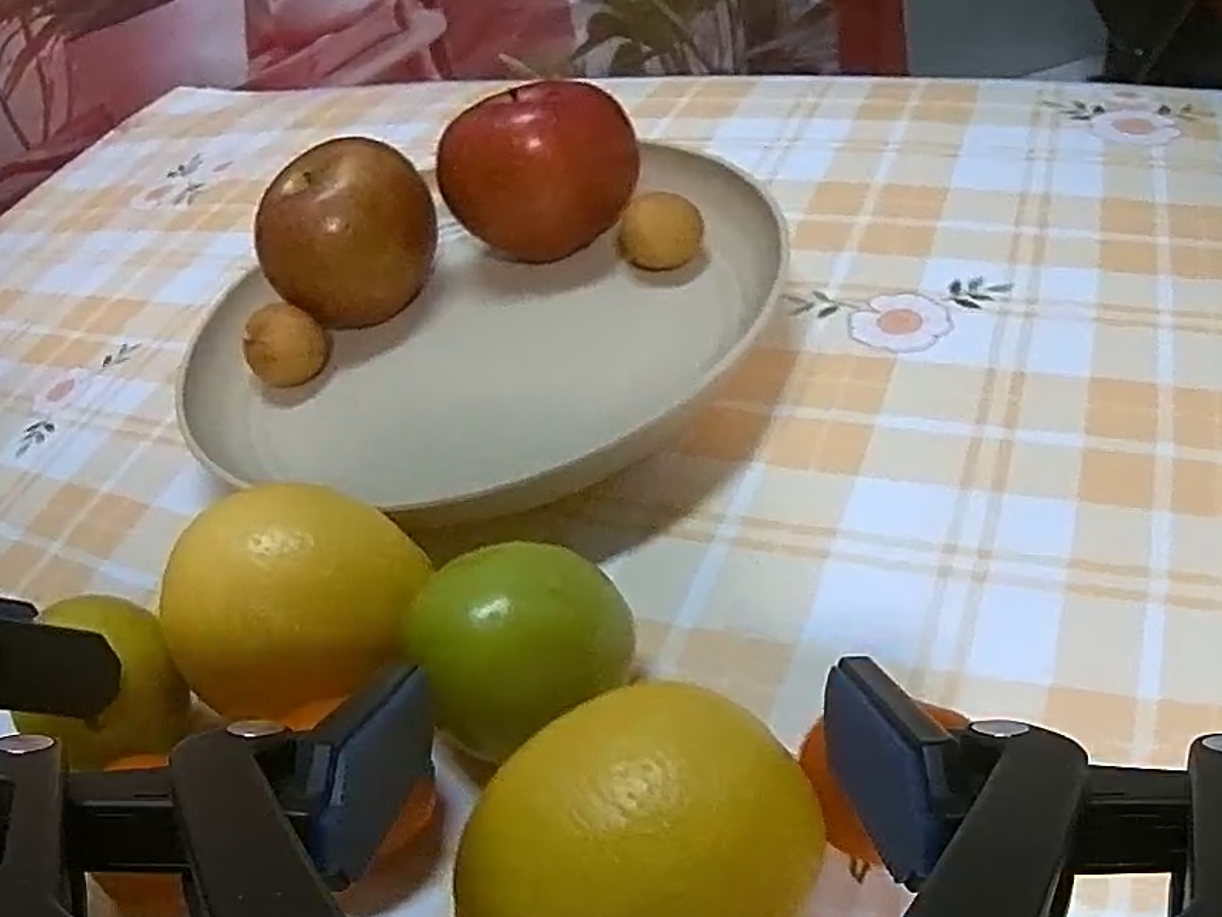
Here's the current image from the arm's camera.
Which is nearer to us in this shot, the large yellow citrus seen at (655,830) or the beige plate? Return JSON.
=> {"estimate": "large yellow citrus"}
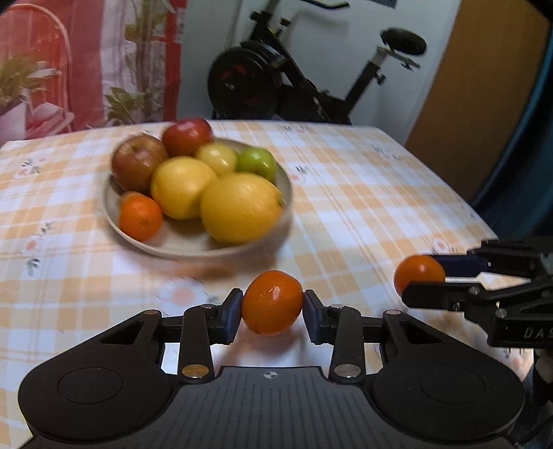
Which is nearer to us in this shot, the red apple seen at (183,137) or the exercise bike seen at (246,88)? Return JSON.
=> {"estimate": "red apple"}
